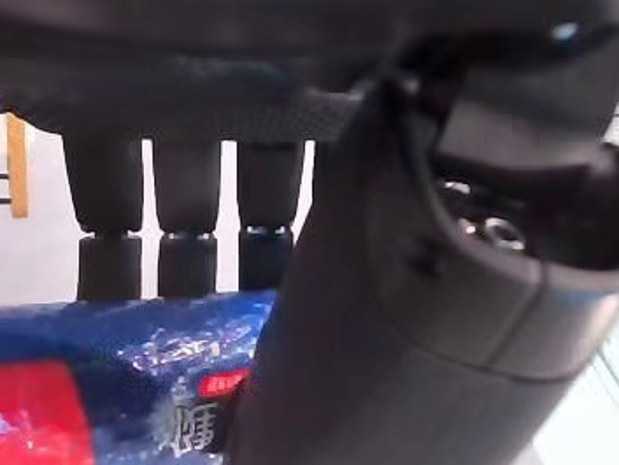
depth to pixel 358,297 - 56mm
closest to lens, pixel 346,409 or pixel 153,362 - pixel 346,409
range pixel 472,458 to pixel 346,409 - 16mm
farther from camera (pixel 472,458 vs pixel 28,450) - pixel 28,450
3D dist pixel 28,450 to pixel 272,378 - 48mm
